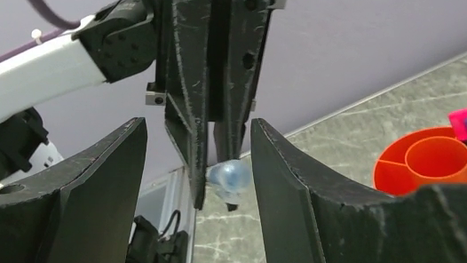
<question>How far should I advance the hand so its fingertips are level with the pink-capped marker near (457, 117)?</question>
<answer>approx. 15.0 cm</answer>
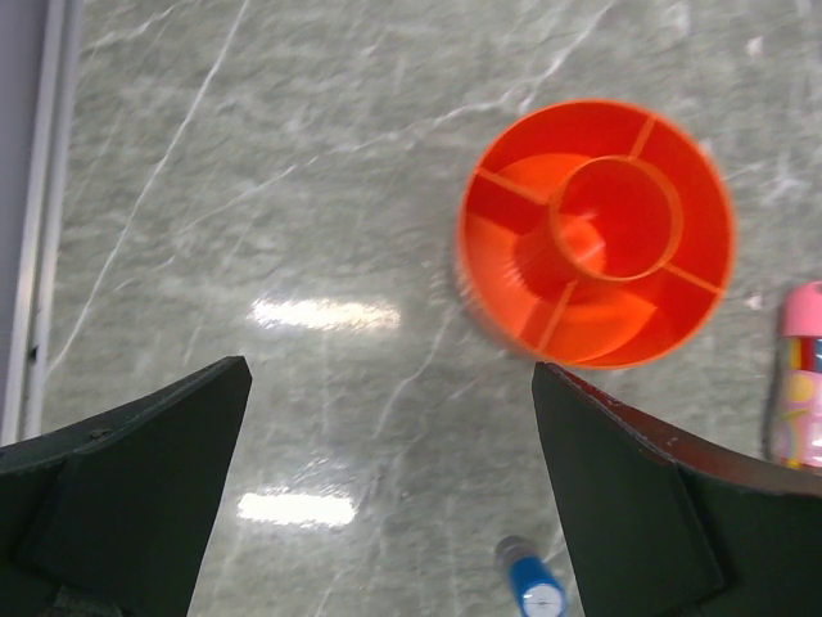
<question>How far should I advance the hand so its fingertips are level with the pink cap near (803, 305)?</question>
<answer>approx. 14.6 cm</answer>
